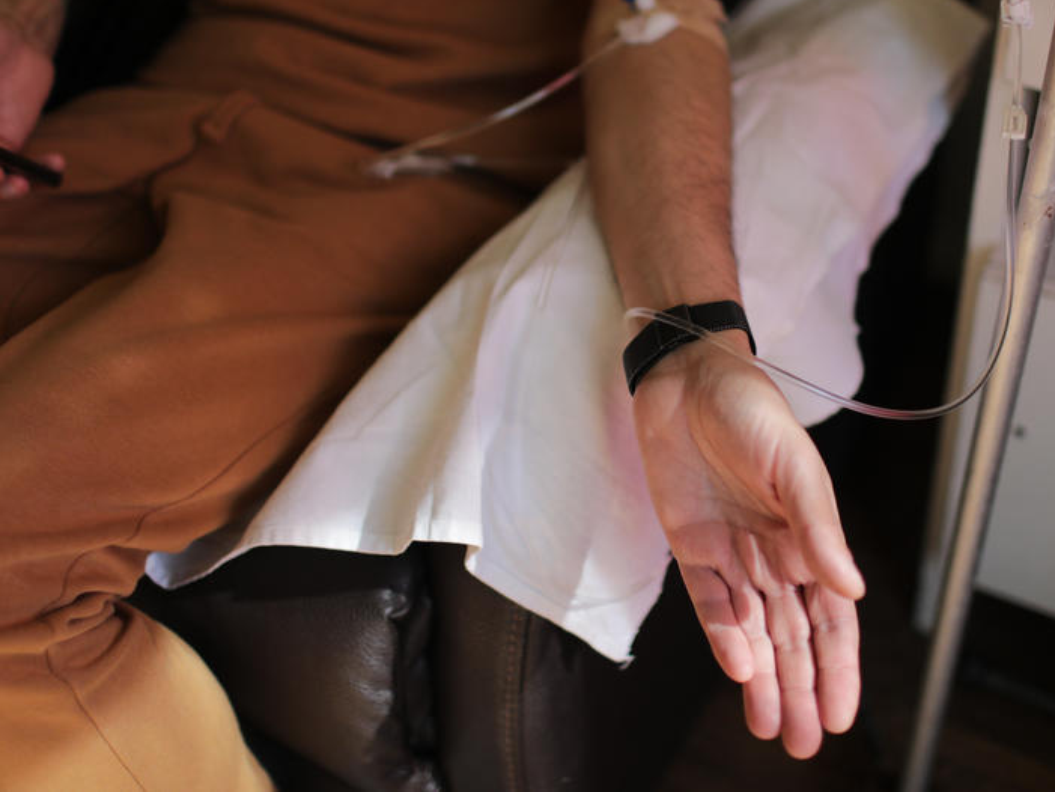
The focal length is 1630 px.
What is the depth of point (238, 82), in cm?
103.7
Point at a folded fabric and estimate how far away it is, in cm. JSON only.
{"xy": [557, 325], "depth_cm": 85.1}
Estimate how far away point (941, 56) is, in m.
1.041
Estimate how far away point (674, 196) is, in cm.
86.7
